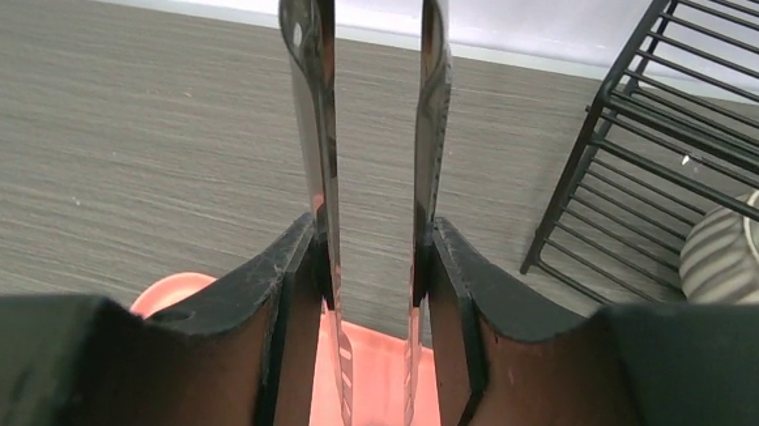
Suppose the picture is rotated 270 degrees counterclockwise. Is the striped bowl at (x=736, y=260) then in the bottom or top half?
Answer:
bottom
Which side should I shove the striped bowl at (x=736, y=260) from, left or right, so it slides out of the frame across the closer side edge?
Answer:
left
